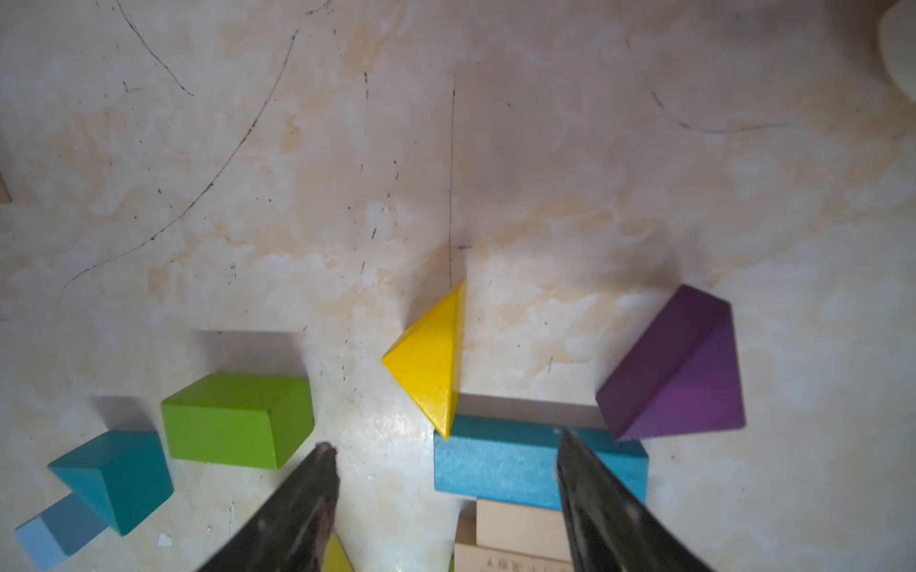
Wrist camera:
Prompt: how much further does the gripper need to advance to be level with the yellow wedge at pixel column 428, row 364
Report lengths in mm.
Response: 36

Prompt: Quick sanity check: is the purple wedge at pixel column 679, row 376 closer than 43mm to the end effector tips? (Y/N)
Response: N

